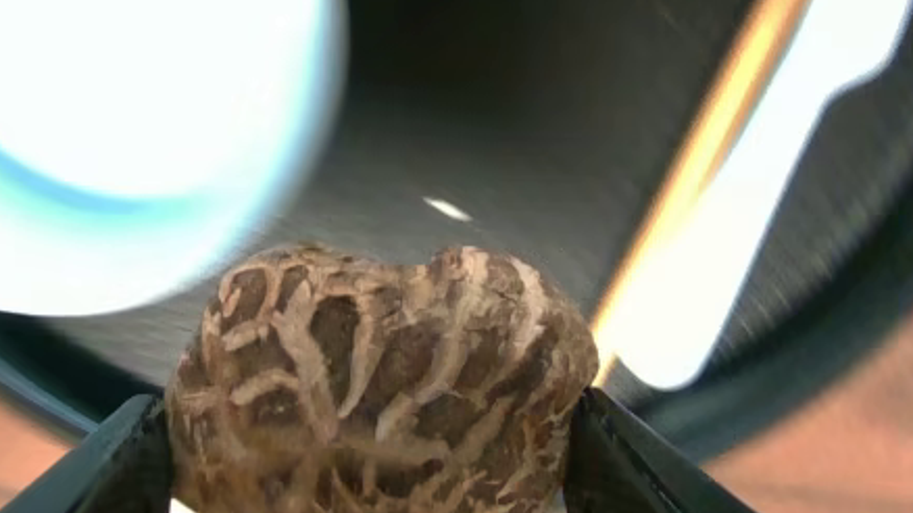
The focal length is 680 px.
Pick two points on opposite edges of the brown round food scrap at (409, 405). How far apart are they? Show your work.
Physical size ≈ 5.1 cm
Edge pixels: (167, 403), (571, 408)
Apparent size = √((571 - 167)² + (408 - 403)²) = 404 px
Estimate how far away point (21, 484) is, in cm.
19.5
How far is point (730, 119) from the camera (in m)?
0.185
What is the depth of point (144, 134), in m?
0.184
